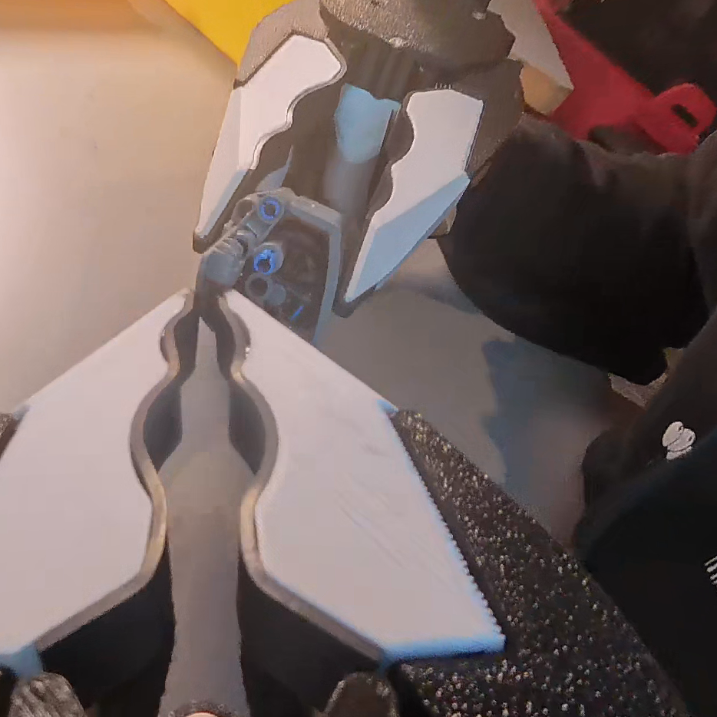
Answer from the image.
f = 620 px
- Tell me the distance from the viewpoint to pixel <574, 330>. (in cm)
- Relative to the camera, pixel <574, 330> sits at a depth of 41.9 cm.
- distance camera pixel <575, 297>
(in cm)
- The distance between the camera and pixel <575, 297> comes out to 41.2 cm.
- Could you check if pixel <610, 249> is closer to the camera than 30 cm? (Y/N)
- N
- what is distance of pixel <418, 672> to the camera
(in cm)
- From the look of it, pixel <418, 672> is 6.5 cm from the camera.
- More than 4 cm between the camera and pixel <295, 543>? (Y/N)
- Y
- I need to know: is pixel <279, 701> nearer the camera than pixel <439, 31> is? (Y/N)
- Y
- how far is it pixel <574, 330> to pixel <418, 672>
(in cm)
- Measured point to point, pixel <574, 330> and pixel <418, 672> are 37.6 cm apart.
